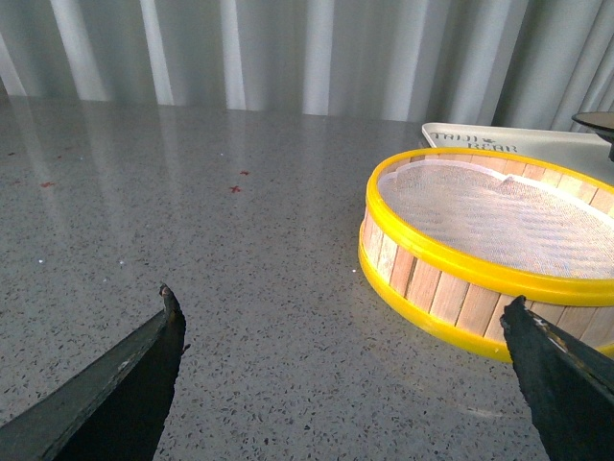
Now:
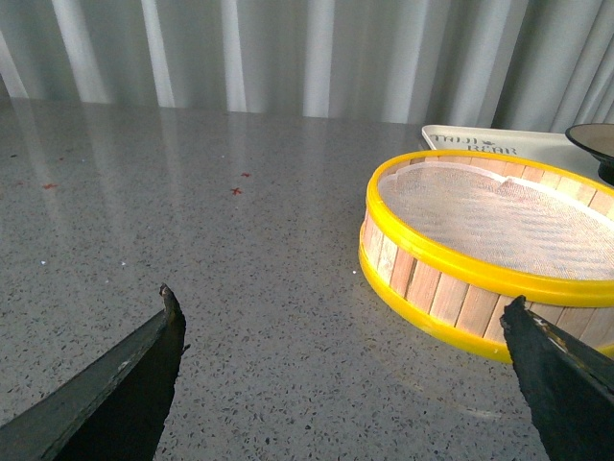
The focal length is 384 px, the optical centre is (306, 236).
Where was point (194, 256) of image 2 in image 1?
[192, 255]
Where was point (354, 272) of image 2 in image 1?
[354, 270]
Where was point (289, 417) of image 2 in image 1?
[288, 417]
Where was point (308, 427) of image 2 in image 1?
[307, 428]
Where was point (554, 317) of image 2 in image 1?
[556, 316]
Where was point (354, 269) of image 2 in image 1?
[354, 268]
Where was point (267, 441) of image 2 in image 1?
[265, 441]
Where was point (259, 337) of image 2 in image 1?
[258, 336]
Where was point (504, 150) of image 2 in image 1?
[504, 148]
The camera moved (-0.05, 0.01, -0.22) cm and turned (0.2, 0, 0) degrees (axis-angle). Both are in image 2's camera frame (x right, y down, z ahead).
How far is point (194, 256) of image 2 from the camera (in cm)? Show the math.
Match in image 1: (192, 255)
Lens distortion: small
Corrected for the turn = (192, 255) rotated by (-0.2, 0, 0) degrees = (192, 256)
Disparity in x = 192 - 194 = -2 px, too small to triangulate
Depth by eye ≈ 32.7 cm
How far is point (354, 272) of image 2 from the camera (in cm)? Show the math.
Match in image 1: (354, 270)
Lens distortion: small
Corrected for the turn = (354, 270) rotated by (-0.2, 0, 0) degrees = (354, 271)
Disparity in y = 271 - 272 = -1 px, too small to triangulate
Depth by eye ≈ 31.8 cm
